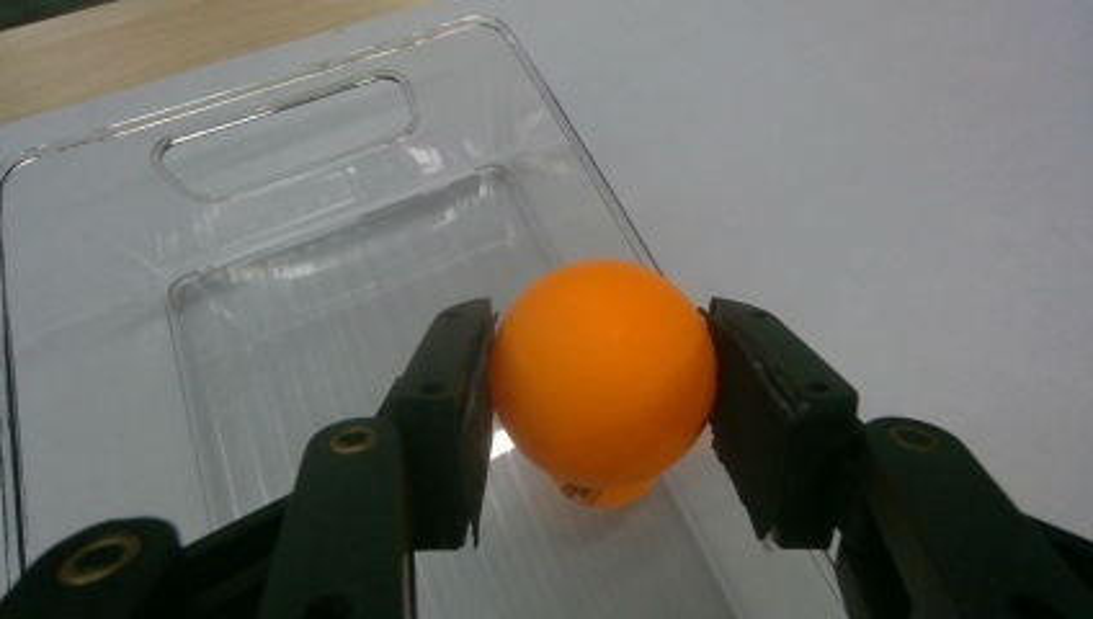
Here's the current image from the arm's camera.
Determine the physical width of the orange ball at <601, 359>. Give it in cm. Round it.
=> 4
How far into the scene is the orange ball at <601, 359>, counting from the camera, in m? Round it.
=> 0.08
